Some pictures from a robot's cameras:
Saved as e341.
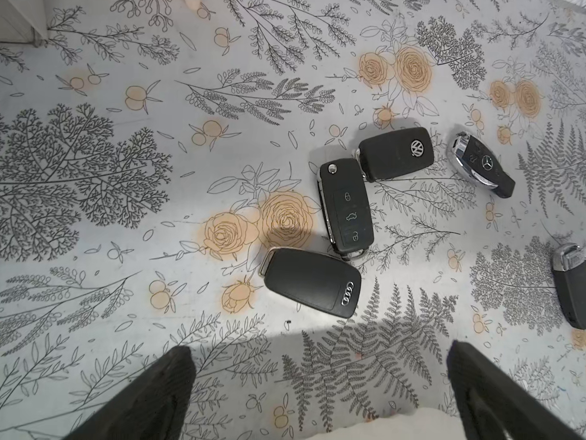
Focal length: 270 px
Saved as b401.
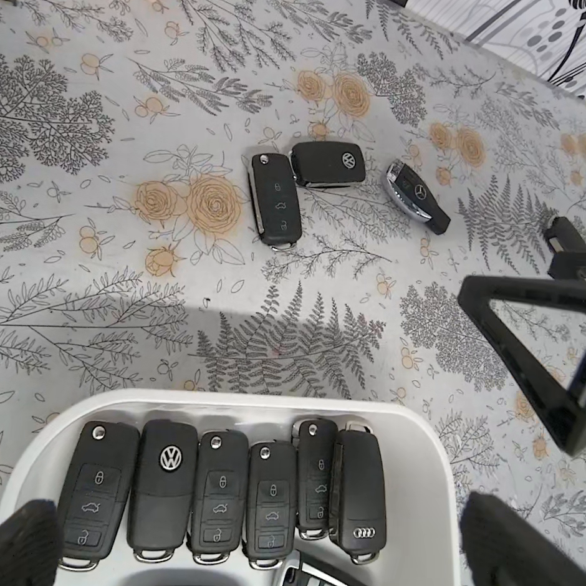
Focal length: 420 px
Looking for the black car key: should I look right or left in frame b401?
left
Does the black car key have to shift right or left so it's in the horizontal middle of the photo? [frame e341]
left
